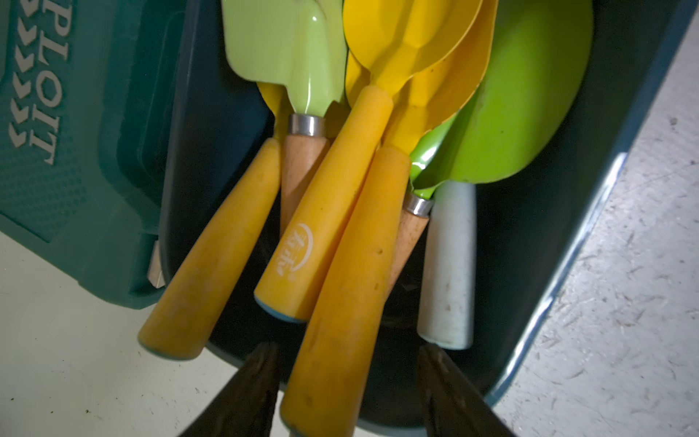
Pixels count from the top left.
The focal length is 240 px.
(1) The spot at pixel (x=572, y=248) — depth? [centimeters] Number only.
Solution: 8.2
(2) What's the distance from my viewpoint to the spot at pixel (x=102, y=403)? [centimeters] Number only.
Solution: 24.4
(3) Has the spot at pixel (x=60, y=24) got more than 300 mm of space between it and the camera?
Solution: Nope
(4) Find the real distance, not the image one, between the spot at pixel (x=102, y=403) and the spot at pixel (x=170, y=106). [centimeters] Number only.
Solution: 29.2
